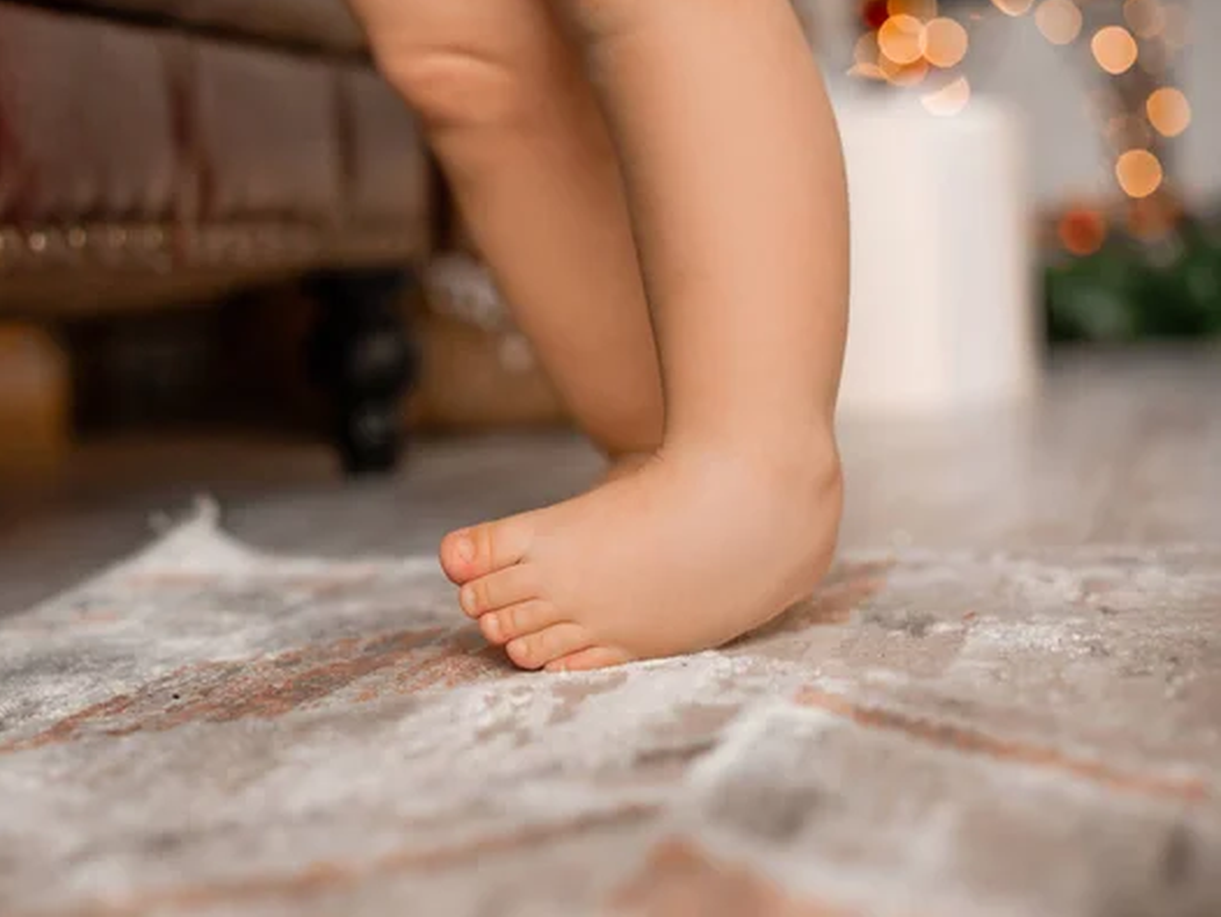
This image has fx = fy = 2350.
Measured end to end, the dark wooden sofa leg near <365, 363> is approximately 0.10 m.
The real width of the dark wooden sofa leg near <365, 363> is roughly 0.05 m.
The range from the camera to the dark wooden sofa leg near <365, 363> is 1.21 m.
